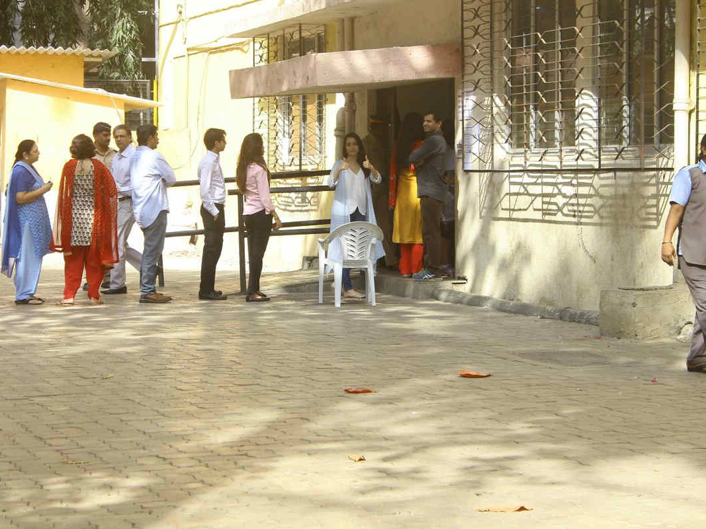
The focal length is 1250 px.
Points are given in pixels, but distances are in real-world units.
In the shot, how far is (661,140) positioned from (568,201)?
3.89ft

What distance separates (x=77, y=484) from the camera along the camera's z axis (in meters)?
5.36

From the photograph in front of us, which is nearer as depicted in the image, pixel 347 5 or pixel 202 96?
pixel 347 5

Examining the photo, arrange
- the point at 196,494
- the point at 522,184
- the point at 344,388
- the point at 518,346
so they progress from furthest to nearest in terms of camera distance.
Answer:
the point at 522,184 → the point at 518,346 → the point at 344,388 → the point at 196,494

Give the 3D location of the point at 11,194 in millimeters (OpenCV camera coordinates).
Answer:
(-3373, -696, 12314)

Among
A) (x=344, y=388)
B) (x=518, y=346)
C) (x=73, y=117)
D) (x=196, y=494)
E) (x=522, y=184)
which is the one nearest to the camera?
(x=196, y=494)

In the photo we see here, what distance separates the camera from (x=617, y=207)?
35.2ft

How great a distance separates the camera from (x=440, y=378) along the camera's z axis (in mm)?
8103

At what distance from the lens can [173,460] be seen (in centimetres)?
582

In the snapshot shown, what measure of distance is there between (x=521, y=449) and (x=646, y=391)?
1.87 metres

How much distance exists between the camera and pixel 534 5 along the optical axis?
38.9ft

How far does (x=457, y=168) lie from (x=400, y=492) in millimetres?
8234

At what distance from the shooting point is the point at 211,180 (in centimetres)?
1262

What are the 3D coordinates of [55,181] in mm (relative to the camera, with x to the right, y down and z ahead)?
(-4727, -1321, 19835)

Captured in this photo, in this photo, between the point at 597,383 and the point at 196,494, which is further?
the point at 597,383

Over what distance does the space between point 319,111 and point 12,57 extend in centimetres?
701

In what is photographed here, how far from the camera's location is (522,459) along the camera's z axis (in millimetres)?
5837

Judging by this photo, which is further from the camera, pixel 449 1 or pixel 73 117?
pixel 73 117

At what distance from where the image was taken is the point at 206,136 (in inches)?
501

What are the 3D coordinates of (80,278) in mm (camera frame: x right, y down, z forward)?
(-2722, 142, 12448)

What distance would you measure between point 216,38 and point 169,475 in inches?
595

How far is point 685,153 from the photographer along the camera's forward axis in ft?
32.5

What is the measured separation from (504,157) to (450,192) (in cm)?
132
